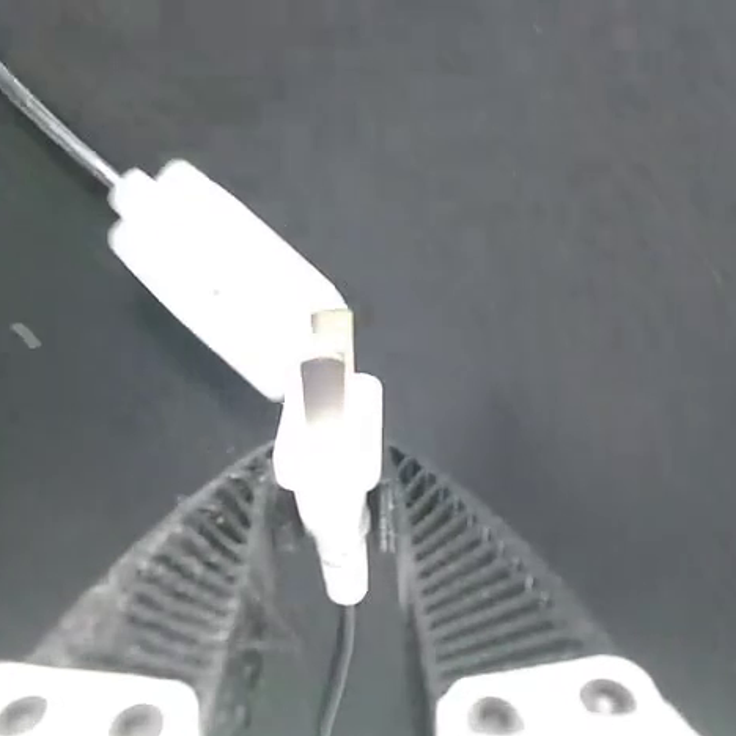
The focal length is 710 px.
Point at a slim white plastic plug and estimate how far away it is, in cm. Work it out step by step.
Location: (233, 282)
Edges: (176, 316), (260, 221)
Apparent span = sqrt((260 - 176)^2 + (316 - 221)^2) = 127 px
Physical span ≈ 3.0 cm
Depth = focal length * physical span / apparent span = 710 * 3.0 / 127 = 16.8 cm
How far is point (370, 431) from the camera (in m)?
0.120
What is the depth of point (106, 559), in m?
0.180
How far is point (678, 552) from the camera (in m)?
0.197
